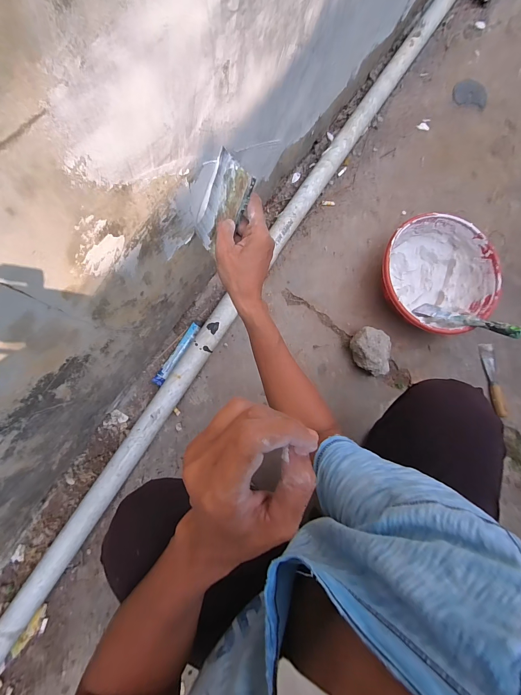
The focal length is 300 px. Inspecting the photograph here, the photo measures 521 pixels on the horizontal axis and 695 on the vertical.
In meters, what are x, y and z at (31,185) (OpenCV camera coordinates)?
(-0.156, -0.110, 0.203)

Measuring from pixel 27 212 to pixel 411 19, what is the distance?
1.14 meters

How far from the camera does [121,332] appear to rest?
0.45m

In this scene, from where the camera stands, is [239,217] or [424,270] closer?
[239,217]

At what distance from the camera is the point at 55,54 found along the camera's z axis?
0.558 feet

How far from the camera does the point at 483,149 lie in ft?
2.67

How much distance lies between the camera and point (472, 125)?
32.23 inches

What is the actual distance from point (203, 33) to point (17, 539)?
86.2cm

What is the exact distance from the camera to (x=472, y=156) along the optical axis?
806 millimetres

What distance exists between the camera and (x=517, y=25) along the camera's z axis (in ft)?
2.85

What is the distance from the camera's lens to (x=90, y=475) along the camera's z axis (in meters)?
0.62

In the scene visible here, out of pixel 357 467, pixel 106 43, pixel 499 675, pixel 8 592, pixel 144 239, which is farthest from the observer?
pixel 8 592

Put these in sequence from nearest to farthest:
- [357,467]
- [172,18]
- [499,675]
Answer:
1. [499,675]
2. [172,18]
3. [357,467]

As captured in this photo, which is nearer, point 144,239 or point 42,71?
point 42,71

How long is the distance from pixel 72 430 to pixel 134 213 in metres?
0.40

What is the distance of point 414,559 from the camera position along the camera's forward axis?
201mm

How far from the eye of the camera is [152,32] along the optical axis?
211 millimetres

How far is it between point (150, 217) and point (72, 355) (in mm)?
193

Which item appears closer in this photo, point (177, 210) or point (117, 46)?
point (117, 46)

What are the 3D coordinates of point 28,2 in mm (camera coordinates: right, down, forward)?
(-115, -171, 148)

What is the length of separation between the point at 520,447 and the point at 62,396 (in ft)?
3.11

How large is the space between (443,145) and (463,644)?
1015mm

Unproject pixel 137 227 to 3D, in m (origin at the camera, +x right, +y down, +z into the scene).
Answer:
(-0.135, -0.131, 0.327)
